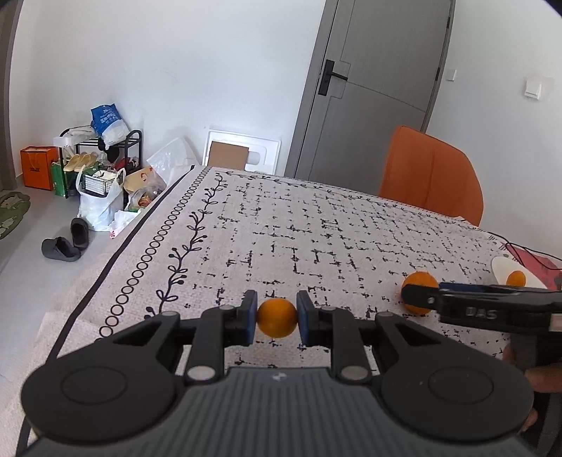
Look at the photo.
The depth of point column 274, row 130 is 61 inches.
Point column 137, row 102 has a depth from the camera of 55 inches.
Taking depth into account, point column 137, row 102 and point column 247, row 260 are 68 inches apart.
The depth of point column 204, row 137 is 61 inches.
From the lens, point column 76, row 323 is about 5 inches away.
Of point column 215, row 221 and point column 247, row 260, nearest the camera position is point column 247, row 260.
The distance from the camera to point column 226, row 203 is 13 inches.
